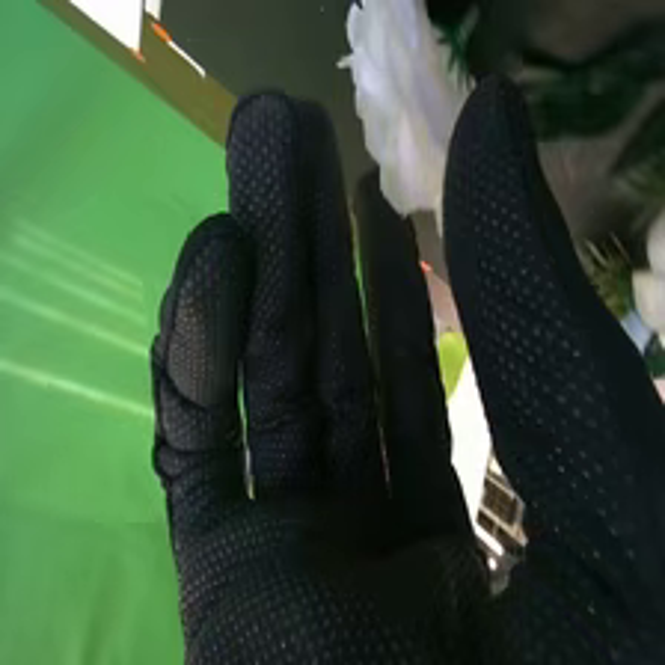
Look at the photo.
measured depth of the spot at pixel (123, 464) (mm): 1120
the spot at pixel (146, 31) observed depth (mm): 242
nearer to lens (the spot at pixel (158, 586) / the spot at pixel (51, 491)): spot at pixel (51, 491)
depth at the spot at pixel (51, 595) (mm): 1052
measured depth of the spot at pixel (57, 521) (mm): 1045
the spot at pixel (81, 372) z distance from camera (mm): 1041
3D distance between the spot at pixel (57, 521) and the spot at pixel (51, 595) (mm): 136
